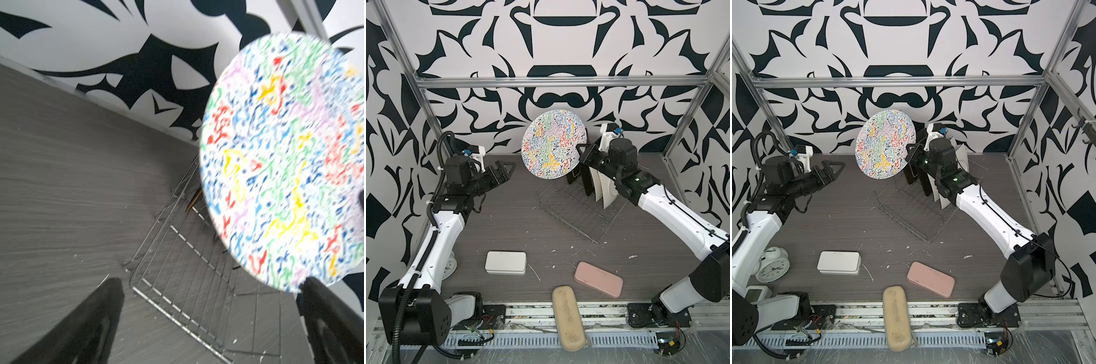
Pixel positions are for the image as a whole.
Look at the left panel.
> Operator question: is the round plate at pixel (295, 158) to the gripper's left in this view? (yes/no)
no
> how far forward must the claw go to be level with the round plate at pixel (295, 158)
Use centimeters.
14.1
